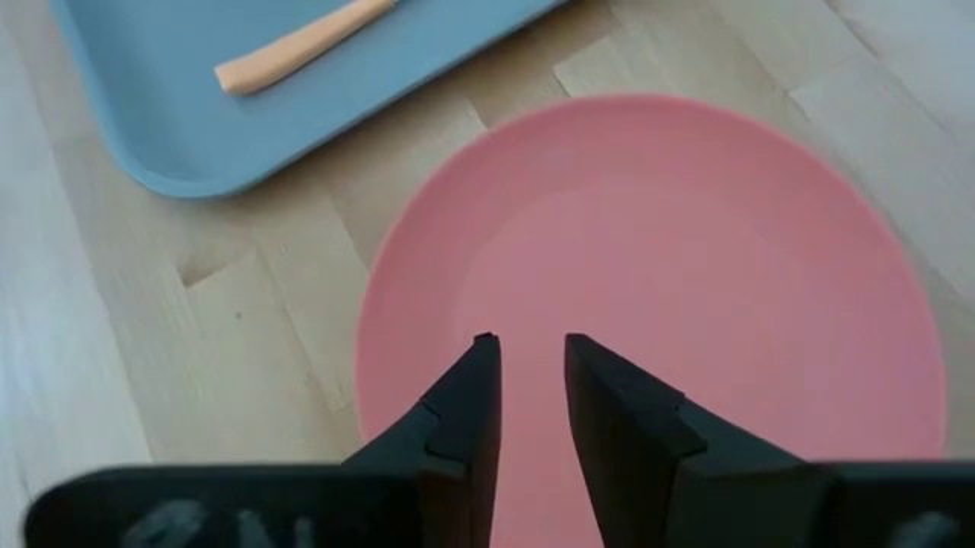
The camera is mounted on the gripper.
[request] The plate at pixel (634, 221) — how far ahead of the fingertips along the approach axis? Tell me briefly.
[reply] About 5.7 in, forward only.
[request] For alignment with the plate at pixel (634, 221), would you move the gripper left or right? Answer in a sentence.
[reply] It's right for the plate at pixel (634, 221).
